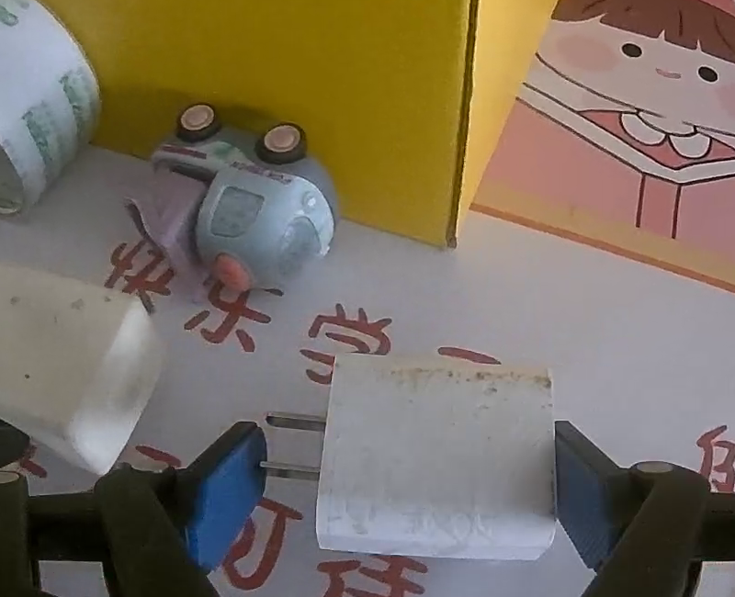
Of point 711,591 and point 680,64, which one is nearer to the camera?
point 711,591

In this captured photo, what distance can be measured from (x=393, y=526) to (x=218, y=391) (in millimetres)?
85

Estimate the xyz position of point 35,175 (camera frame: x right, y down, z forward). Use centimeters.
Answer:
(-11.1, -4.0, 20.8)

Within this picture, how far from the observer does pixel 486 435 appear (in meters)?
0.14

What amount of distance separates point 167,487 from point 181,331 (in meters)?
0.11

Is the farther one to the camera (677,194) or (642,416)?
(677,194)

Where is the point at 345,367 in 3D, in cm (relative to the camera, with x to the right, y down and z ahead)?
(-0.5, 1.5, 14.6)

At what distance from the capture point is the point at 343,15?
0.16m

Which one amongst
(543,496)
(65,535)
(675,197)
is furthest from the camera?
(675,197)

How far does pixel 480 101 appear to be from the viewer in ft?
0.60

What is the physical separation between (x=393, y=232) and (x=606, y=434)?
94mm

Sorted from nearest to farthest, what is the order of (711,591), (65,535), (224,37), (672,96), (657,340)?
1. (65,535)
2. (711,591)
3. (224,37)
4. (657,340)
5. (672,96)

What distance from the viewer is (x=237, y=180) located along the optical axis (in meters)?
0.19

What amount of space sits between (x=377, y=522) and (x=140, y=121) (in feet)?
0.55

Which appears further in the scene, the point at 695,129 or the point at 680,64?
the point at 680,64

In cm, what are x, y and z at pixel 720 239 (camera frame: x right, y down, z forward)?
(12.5, -2.0, 22.0)

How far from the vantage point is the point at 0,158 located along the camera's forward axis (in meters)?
0.25

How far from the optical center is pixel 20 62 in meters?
0.19

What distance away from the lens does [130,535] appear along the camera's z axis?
0.08 meters

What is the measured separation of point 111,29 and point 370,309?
120 mm

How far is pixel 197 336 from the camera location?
0.21 metres

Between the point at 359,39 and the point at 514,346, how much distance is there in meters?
0.10

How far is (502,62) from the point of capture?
0.20 metres
